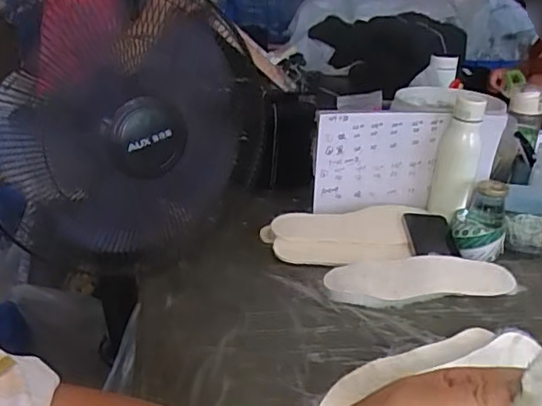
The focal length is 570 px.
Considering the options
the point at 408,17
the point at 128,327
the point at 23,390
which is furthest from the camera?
the point at 408,17

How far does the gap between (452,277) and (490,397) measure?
2.030 ft

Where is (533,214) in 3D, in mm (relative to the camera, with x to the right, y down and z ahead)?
(426, 18, 924)

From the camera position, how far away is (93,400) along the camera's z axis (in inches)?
13.62

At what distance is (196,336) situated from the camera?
26.70 inches

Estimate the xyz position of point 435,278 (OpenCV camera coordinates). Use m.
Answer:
(0.235, 0.108, 0.813)

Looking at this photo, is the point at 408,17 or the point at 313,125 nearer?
the point at 313,125

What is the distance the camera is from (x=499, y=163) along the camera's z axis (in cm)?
108.9

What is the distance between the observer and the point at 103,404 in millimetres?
343

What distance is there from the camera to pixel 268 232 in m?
0.935

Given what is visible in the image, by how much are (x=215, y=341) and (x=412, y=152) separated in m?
0.496

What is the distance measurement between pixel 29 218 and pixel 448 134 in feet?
3.019

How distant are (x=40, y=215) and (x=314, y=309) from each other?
0.787 metres

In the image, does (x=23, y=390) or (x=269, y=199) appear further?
(x=269, y=199)

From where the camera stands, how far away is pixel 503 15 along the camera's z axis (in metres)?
2.516

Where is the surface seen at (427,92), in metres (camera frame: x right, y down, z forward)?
(0.319, -0.224, 1.155)

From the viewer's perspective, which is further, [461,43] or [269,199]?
[461,43]

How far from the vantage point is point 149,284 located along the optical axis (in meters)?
0.786

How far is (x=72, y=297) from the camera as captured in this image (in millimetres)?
1105

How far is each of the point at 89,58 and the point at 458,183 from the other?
2.494 ft

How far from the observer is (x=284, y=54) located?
1577mm

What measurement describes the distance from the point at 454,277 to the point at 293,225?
0.265m

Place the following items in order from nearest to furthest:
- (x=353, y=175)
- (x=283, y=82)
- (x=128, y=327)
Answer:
(x=128, y=327) → (x=353, y=175) → (x=283, y=82)
